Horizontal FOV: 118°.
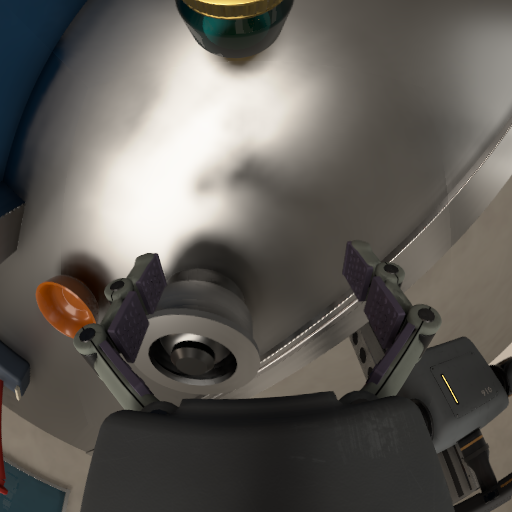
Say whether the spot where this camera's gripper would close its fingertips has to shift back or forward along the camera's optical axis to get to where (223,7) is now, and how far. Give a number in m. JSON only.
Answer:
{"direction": "back", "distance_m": 0.067}

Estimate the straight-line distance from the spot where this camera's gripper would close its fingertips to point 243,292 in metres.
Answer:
0.13

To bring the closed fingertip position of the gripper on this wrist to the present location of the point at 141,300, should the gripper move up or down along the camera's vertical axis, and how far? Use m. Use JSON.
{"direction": "down", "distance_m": 0.019}

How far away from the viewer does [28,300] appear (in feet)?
0.85

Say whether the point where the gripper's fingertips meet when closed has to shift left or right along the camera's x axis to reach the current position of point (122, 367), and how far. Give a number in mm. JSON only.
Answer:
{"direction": "left", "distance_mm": 43}

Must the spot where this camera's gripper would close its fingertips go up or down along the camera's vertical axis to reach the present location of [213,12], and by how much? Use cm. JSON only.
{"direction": "up", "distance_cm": 12.1}

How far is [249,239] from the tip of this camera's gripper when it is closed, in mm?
94

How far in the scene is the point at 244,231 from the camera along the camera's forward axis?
0.23 meters

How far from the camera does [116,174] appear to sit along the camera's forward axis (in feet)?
0.63

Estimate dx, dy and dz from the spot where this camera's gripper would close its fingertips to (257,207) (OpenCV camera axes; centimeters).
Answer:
(0.3, -4.6, 7.7)

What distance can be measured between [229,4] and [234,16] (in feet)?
0.05

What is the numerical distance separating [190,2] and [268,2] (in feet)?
0.12

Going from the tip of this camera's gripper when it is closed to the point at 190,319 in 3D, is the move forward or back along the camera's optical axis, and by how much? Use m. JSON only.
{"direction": "forward", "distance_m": 0.033}

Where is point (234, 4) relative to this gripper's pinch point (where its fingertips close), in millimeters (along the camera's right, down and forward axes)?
(-8, -117, -69)

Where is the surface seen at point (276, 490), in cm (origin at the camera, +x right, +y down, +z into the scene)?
(0.4, 4.1, 3.0)

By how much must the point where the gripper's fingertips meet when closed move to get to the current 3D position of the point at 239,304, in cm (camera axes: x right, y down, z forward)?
(-1.3, 4.0, 8.0)

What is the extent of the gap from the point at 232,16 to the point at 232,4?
0.01 metres

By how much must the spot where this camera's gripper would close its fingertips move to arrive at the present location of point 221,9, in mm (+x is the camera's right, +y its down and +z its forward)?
(-15, -120, -65)

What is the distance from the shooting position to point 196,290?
204 mm

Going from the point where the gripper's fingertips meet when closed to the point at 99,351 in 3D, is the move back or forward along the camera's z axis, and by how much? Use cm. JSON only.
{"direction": "back", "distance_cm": 6.6}
